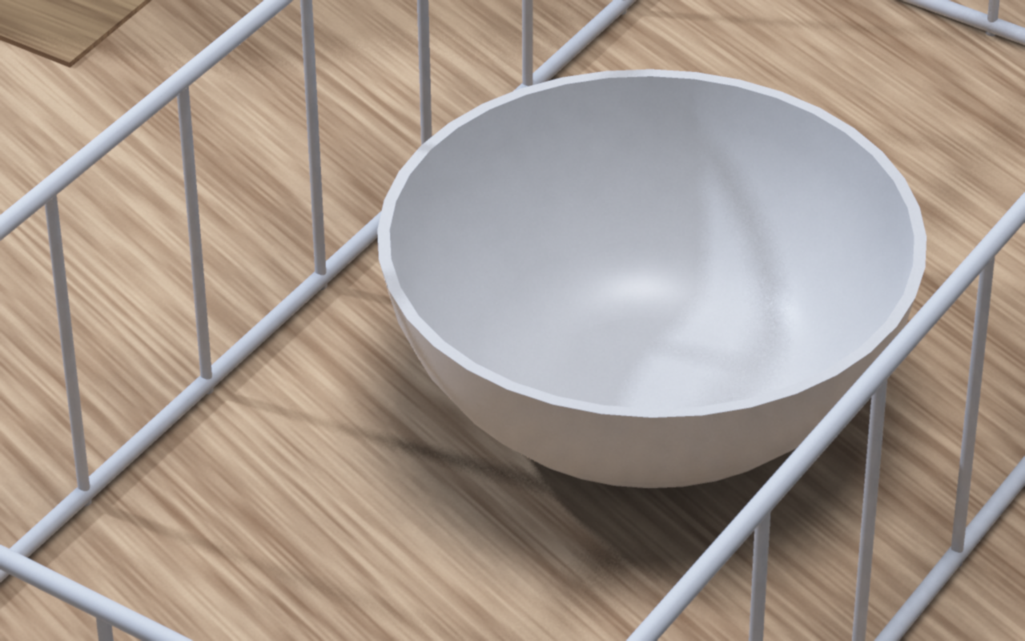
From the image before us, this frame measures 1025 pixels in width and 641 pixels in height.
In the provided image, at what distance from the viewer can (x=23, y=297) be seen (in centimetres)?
94.2

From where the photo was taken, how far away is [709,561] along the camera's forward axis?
0.720 meters

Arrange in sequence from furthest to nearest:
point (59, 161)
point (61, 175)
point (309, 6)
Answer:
1. point (59, 161)
2. point (309, 6)
3. point (61, 175)

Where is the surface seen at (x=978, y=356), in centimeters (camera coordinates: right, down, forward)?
(10.8, 0.8, 81.8)

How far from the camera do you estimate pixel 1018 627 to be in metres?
0.847

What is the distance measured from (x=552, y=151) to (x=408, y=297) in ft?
0.230

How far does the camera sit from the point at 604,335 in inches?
36.34

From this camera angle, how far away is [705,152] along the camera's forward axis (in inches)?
36.67

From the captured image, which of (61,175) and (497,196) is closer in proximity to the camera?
(61,175)

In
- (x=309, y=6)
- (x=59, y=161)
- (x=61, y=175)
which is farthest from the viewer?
(x=59, y=161)

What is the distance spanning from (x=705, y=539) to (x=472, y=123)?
12.6cm

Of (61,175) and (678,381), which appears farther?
(678,381)

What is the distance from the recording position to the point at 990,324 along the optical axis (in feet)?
3.057

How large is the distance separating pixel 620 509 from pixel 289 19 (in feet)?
0.746

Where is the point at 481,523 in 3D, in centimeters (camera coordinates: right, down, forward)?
(-0.8, 5.0, 87.5)

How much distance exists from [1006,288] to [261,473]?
20.7 cm

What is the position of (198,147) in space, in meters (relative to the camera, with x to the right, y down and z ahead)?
(-0.088, -0.049, 0.991)

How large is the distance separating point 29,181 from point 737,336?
0.675ft

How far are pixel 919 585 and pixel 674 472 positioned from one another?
0.065m

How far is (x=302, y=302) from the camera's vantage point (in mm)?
935

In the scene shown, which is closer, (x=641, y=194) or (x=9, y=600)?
(x=9, y=600)

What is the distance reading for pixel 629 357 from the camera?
3.006ft

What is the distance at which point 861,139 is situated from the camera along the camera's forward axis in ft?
2.966
